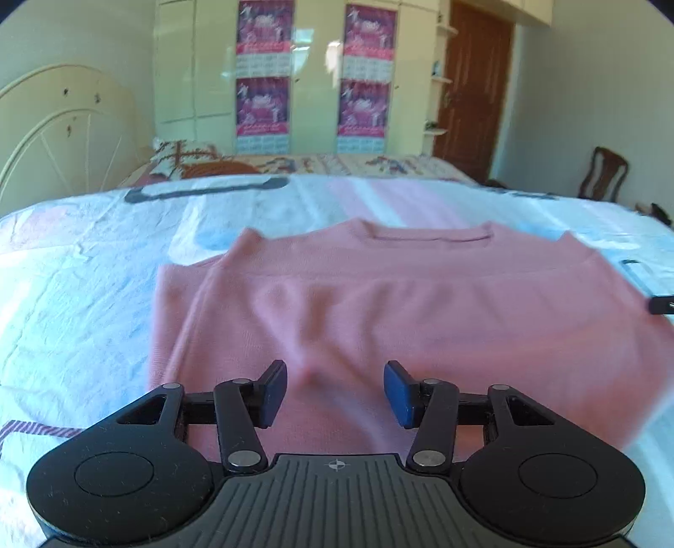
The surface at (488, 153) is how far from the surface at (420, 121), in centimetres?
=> ~132 cm
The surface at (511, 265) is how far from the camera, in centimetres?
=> ~31 cm
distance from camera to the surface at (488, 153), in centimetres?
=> ~308 cm
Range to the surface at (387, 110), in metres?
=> ~2.17 m
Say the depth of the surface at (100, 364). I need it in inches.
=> ~7 in
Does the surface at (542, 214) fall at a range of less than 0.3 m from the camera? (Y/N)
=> N
